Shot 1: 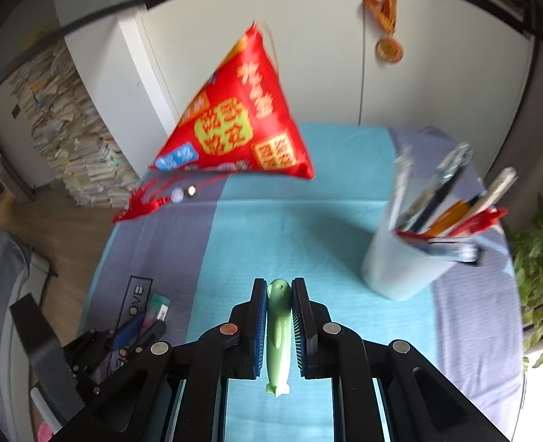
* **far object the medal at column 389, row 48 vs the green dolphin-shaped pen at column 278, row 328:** The medal.
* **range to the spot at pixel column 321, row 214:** 259 mm.
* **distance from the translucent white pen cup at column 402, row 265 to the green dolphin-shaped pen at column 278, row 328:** 99 mm.
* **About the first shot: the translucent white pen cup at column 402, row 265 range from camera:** 140 mm.
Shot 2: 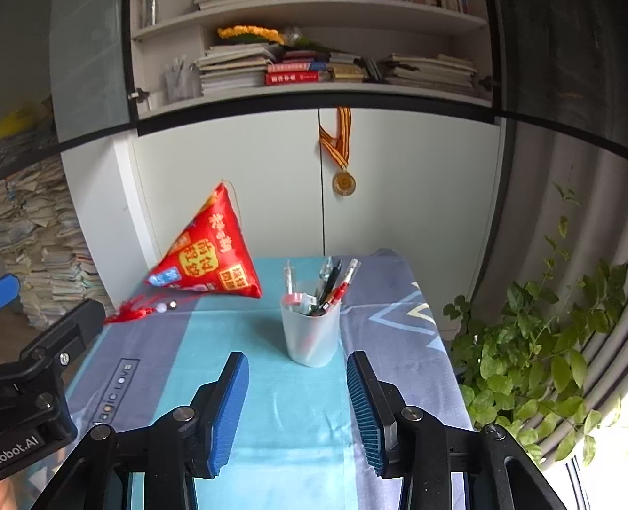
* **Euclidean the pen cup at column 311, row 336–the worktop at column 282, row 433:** 122 mm.
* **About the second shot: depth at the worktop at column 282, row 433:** 284 mm.
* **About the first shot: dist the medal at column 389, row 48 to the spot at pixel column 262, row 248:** 503 mm.
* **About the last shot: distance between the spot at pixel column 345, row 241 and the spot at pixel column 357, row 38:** 721 mm.
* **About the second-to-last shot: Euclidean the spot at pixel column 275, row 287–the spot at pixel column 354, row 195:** 197 mm.
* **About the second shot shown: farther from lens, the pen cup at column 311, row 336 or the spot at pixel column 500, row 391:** The spot at pixel column 500, row 391.
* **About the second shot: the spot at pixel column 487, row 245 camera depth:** 854 mm.
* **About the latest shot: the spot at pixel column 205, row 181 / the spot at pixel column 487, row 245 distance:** 900 mm.
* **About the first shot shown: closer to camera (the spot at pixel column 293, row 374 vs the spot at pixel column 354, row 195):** The spot at pixel column 293, row 374.
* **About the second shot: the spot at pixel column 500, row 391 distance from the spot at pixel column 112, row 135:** 1071 mm.
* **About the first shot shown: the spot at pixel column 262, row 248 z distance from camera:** 247 mm.
